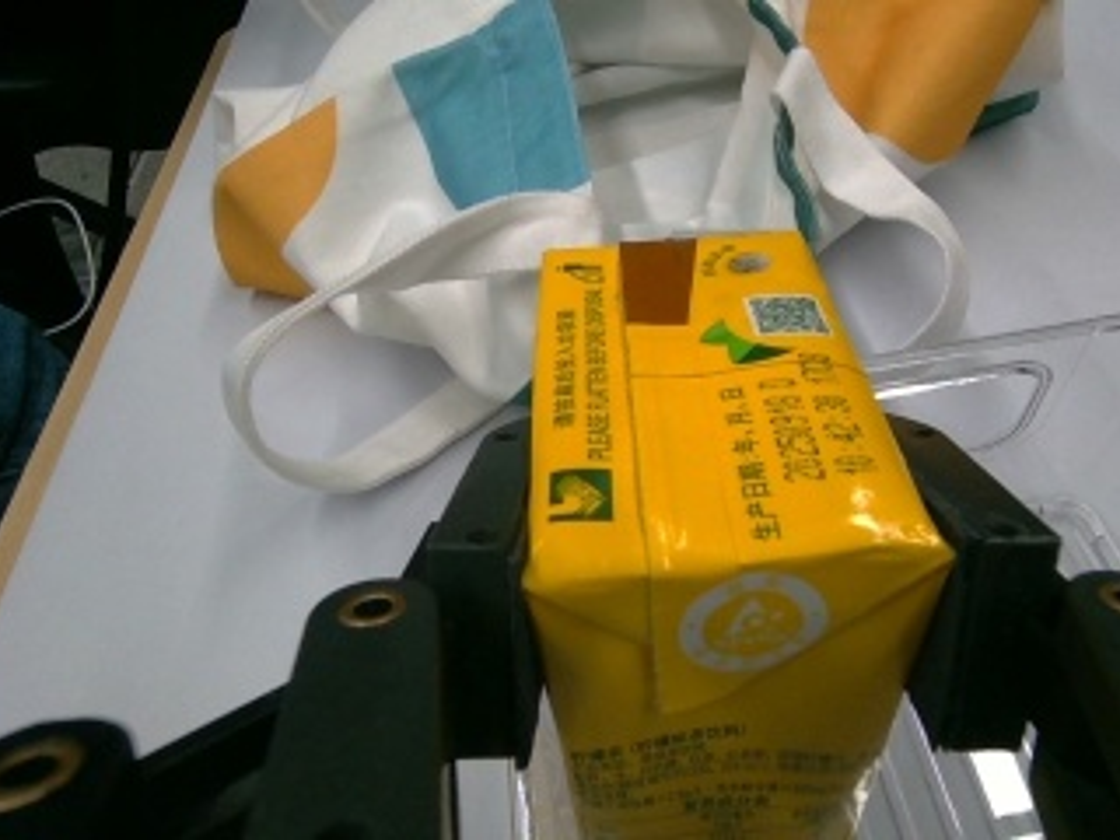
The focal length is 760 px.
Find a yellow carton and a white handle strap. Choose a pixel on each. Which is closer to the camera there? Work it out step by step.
Yellow carton: at (740, 568), depth ≈ 6.5 cm
White handle strap: at (491, 239), depth ≈ 20.4 cm
Compare the depths: 6.5 < 20.4
Closer: yellow carton
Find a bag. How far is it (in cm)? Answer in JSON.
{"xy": [502, 131], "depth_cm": 24.1}
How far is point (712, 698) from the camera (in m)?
0.08
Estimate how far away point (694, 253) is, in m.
0.09
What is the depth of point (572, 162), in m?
0.22
